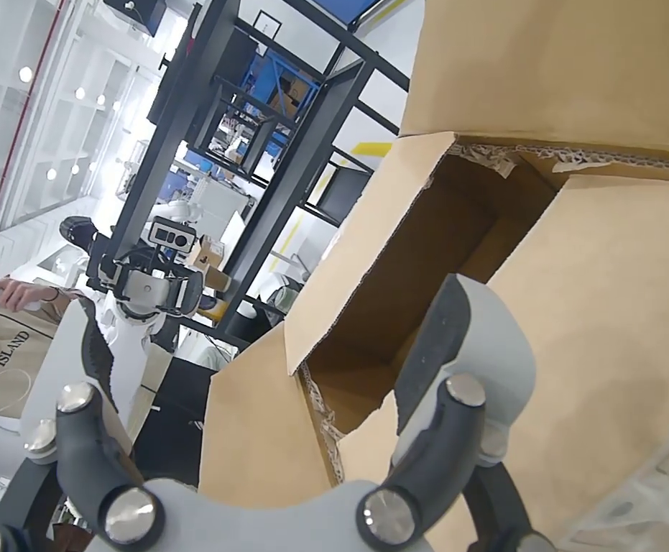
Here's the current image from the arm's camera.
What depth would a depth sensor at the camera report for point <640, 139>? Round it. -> approximately 15 cm
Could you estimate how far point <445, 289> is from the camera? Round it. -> approximately 10 cm
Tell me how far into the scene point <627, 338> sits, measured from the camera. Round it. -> approximately 13 cm
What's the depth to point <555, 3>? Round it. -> approximately 18 cm
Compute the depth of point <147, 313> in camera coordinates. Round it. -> approximately 48 cm
